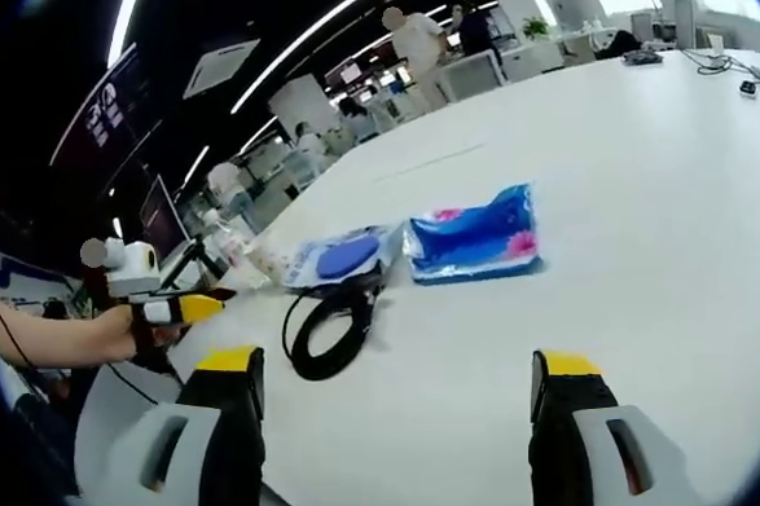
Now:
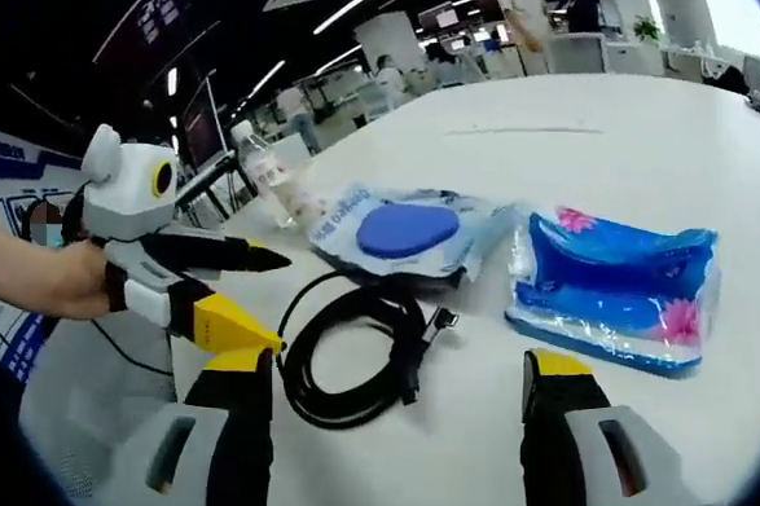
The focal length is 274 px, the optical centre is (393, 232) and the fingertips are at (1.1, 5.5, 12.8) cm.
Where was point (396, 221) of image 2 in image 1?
[340, 253]
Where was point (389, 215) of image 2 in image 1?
[334, 252]
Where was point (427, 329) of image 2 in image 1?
[369, 298]
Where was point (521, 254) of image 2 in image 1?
[409, 242]
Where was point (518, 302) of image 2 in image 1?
[418, 269]
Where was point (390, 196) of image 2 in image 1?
[331, 241]
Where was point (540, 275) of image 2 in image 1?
[427, 251]
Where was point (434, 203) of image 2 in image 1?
[362, 236]
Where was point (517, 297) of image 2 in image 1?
[416, 266]
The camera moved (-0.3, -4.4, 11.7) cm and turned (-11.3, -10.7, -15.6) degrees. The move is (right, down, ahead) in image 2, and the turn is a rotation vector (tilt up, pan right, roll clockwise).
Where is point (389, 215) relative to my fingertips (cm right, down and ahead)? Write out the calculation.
Match in image 1: (334, 252)
Lens distortion: small
Corrected for the turn = (334, 252) rotated by (11.3, 10.7, 15.6) degrees = (389, 189)
Disparity in y = 189 - 215 = -26 px
Pixels from centre = 189 - 232 = -43 px
Depth = (focal length * move down - pixels from centre * move ahead) / disparity = (274 * (-4.4) - (-43) * 11.7) / (-26) = (-1205.6 - (-503.1)) / (-26) = -702.5 / (-26) = 27.0 cm
Right of the camera = (x - centre x) * depth / focal length = (389 - 393) * 27.0 / 274 = -0.4 cm
Down from the camera = (y - centre y) * depth / focal length = (215 - 232) * 27.0 / 274 = -1.7 cm
From the fingertips = (right, down, depth) - fingertips = (-0.4, -1.7, 27.0) - (1.1, 5.5, 12.8) = (-1.5, -7.2, 14.2) cm
If I closed now, would that point be between the fingertips? no
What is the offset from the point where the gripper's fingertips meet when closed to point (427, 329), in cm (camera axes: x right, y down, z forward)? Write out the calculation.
Match in image 1: (369, 298)
Lens distortion: small
Corrected for the turn = (369, 298) rotated by (11.3, 10.7, 15.6) degrees = (411, 241)
Disparity in y = 241 - 329 = -88 px
Pixels from centre = 241 - 232 = 9 px
Depth = (focal length * move down - pixels from centre * move ahead) / disparity = (274 * (-4.4) - 9 * 11.7) / (-88) = (-1205.6 - 105.3) / (-88) = -1310.9 / (-88) = 14.9 cm
Right of the camera: about 2.0 cm
Down from the camera: about 5.6 cm
From the fingertips = (right, down, depth) - fingertips = (2.0, 5.6, 14.9) - (1.1, 5.5, 12.8) = (0.9, 0.1, 2.1) cm
If I closed now, would that point be between the fingertips? no
